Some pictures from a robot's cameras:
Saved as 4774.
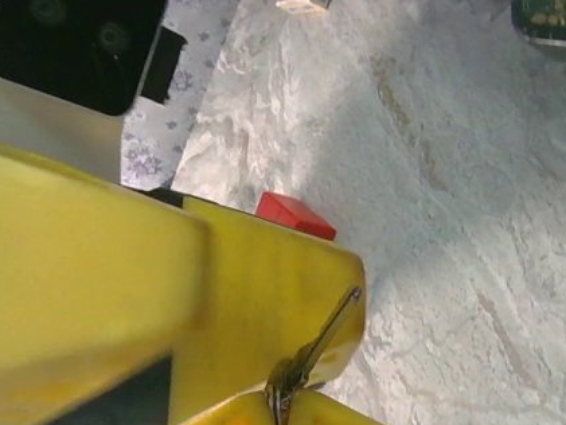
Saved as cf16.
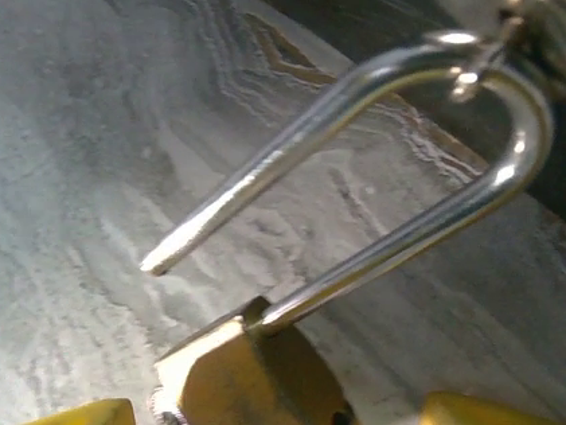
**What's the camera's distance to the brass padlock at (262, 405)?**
Approximately 0.083 m.

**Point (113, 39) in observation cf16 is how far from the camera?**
Approximately 0.132 m.

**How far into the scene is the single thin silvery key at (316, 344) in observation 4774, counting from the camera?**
Approximately 0.097 m.

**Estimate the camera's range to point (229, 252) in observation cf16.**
Approximately 0.113 m.

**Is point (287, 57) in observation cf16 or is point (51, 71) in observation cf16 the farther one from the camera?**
Point (51, 71) in observation cf16.

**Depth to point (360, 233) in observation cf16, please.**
Approximately 0.105 m.

